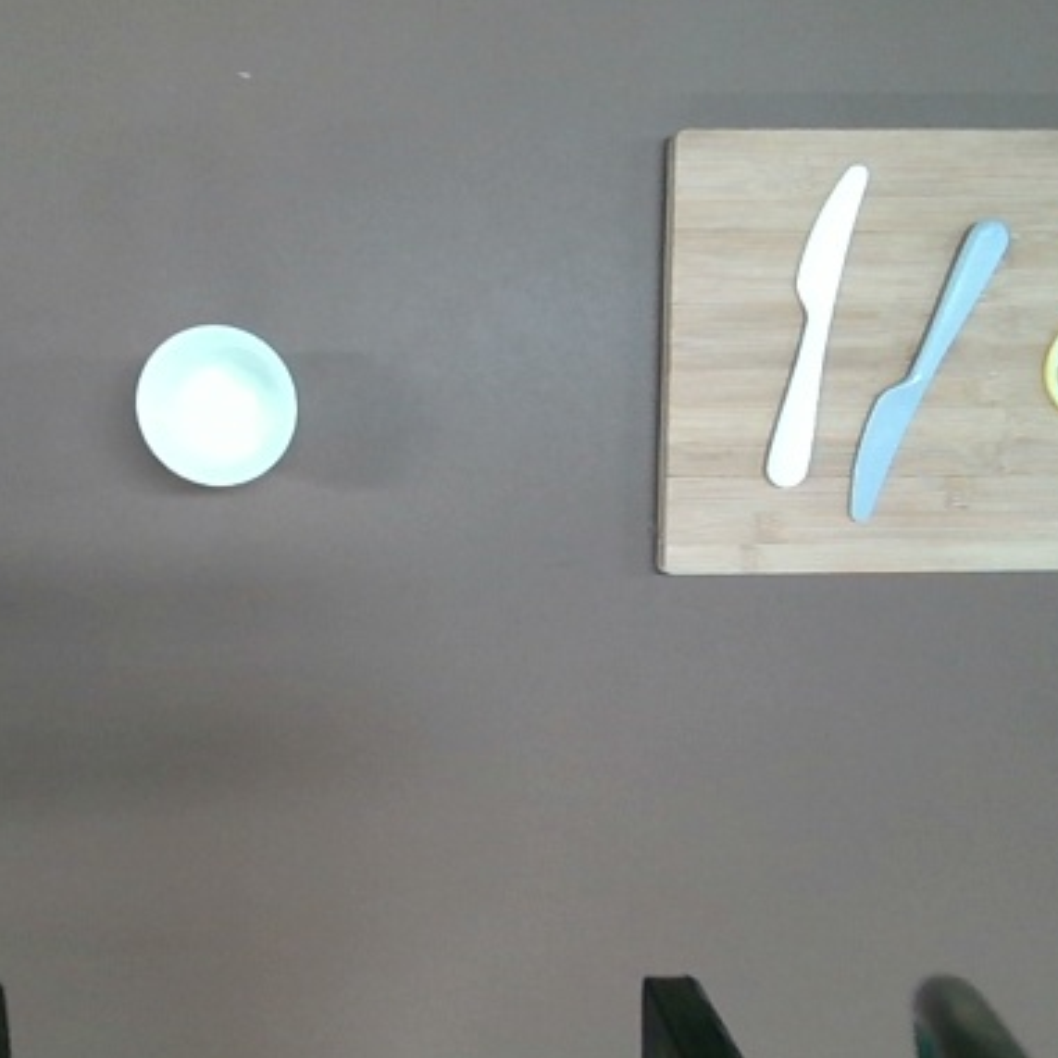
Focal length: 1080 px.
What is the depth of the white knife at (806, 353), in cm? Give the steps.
True span ≈ 16.7 cm
Edges: (779, 483), (844, 173)
Span in pixels = √((844 - 779)² + (483 - 173)²) = 317 px
Distance from the camera = focal length × true span / span in pixels = 1080 × 16.7 / 317 = 56.9 cm
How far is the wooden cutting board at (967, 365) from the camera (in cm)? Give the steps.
True span ≈ 23.7 cm
Edges: (967, 131), (967, 567)
Span in pixels = 567 - 131 = 436 px
Distance from the camera = focal length × true span / span in pixels = 1080 × 23.7 / 436 = 58.7 cm
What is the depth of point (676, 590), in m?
0.614
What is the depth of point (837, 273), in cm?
57.5
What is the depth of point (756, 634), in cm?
61.9
